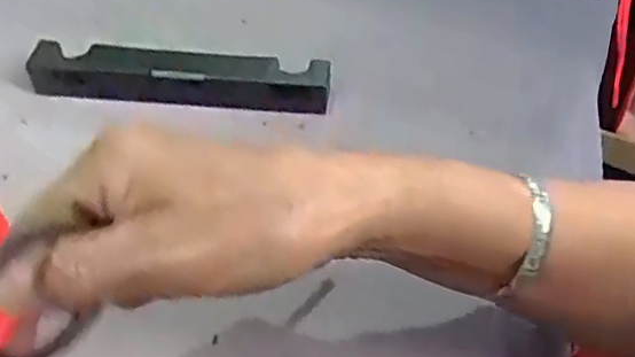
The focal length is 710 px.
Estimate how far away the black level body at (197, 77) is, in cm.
46.7
